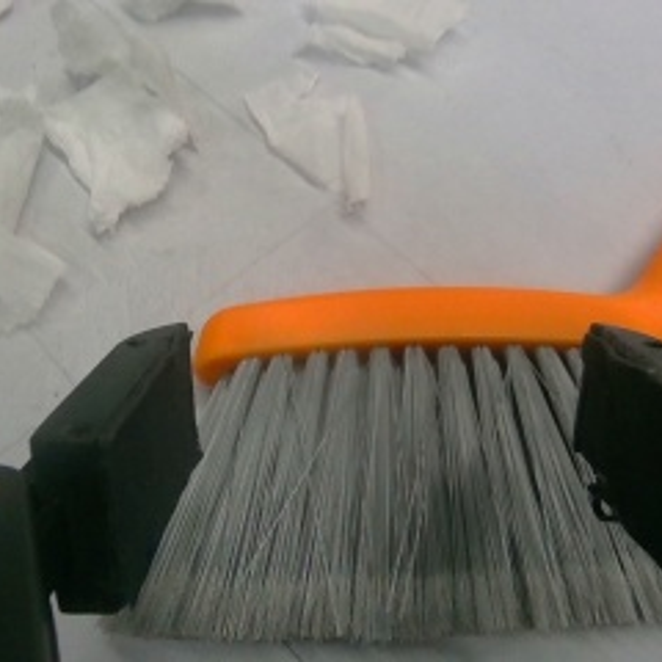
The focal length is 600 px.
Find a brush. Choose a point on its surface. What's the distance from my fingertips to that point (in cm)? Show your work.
Where the fingertips would meet: pixel (380, 365), depth ≈ 11.2 cm
Brush: pixel (384, 519), depth ≈ 12.6 cm
Forward = object depth − fingertip depth = 12.6 − 11.2 = 1.4 cm
Right of the fingertips ≈ 0.2 cm
Down from the fingertips ≈ 3.3 cm
Straight-line distance = √(forward² + right² + down²) = √(1.4² + 0.2² + 3.3²) = 3.6 cm
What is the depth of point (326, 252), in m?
0.18
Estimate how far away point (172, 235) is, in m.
0.18
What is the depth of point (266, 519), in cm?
12.6
